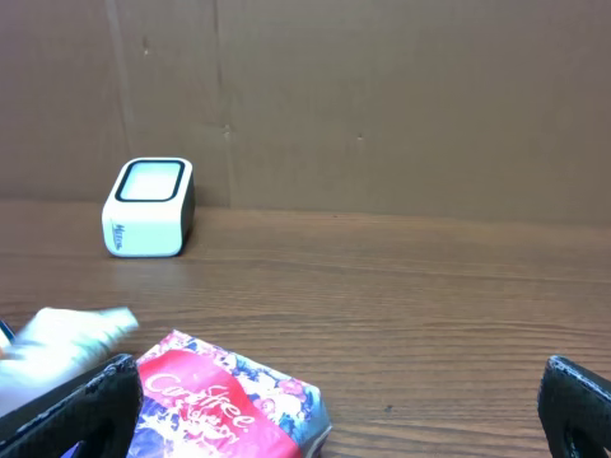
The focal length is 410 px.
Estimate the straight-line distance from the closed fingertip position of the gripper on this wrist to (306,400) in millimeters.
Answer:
157

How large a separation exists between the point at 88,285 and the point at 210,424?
0.297 metres

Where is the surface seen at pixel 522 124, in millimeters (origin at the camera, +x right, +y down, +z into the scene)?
(298, -144, 542)

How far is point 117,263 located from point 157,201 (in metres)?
0.085

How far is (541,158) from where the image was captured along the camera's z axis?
21.96 inches

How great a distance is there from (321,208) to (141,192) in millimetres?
253

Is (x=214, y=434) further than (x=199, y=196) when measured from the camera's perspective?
No

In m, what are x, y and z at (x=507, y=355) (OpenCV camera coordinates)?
(0.176, 0.110, 0.346)

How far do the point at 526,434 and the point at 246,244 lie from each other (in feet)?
1.201

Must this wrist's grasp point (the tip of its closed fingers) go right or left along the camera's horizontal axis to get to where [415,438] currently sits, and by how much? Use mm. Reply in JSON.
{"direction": "right", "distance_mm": 69}

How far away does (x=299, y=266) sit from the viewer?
48.6cm

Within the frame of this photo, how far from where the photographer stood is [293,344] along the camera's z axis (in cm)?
36.7

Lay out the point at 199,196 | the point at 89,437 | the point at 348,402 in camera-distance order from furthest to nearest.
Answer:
the point at 199,196, the point at 348,402, the point at 89,437

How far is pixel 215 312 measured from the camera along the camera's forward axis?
412 millimetres

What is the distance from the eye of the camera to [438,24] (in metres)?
0.507

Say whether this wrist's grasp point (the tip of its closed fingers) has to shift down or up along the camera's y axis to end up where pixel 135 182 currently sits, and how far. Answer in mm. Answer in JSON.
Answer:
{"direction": "up", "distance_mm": 92}

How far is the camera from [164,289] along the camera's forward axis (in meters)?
0.448

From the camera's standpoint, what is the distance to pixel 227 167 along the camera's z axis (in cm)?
62.5

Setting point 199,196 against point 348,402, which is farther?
point 199,196

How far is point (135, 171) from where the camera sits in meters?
0.542

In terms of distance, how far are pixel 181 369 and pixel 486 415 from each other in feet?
0.714

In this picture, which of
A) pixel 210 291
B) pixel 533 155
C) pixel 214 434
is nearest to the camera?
pixel 214 434

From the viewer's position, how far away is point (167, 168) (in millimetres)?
545

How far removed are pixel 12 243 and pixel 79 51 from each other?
0.885 feet

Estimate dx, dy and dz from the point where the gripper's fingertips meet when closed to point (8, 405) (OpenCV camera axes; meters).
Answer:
(-0.195, 0.078, 0.181)

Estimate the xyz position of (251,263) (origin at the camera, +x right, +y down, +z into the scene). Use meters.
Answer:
(-0.062, 0.041, 0.494)

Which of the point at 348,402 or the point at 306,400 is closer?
the point at 306,400
